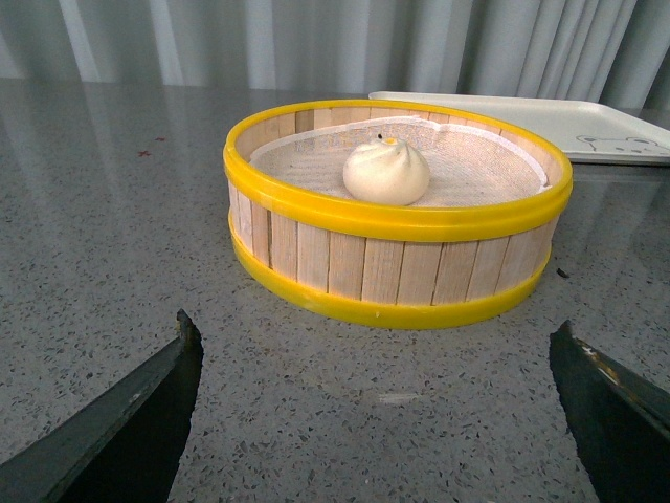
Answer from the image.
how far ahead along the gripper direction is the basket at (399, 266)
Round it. Estimated 9 cm.
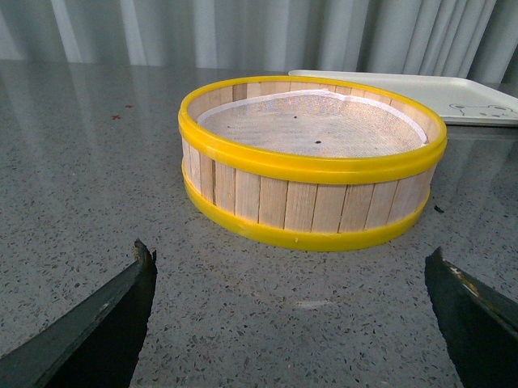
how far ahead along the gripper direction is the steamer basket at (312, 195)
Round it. Estimated 9 cm.
